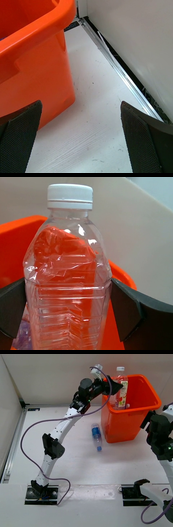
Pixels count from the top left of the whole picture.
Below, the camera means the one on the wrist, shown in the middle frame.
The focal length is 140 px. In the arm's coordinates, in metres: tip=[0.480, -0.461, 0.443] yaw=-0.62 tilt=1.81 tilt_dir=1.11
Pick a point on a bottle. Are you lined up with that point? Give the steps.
Bottle: at (67, 285)
Where the gripper would land if lowered straight down: (68, 280)
Gap right in the image ≈ -0.005 m
Gap up in the image ≈ -0.021 m
Image right, in the arm's axes = (cos(yaw), sin(yaw)) = (cos(-0.62), sin(-0.62)) = (0.814, -0.581)
Image up, in the arm's axes = (-sin(yaw), cos(yaw)) = (0.581, 0.814)
Move = gap right · image right + gap up · image up = -0.005 · (0.814, -0.581) + (-0.021) · (0.581, 0.814) = (-0.016, -0.014) m
Goal = tip + move = (0.480, -0.461) + (-0.016, -0.014) = (0.464, -0.475) m
Length of the move = √((-0.016)² + (-0.014)²) = 0.021 m
Lined up (within 0.02 m)? 0.021 ≥ 0.02, so no
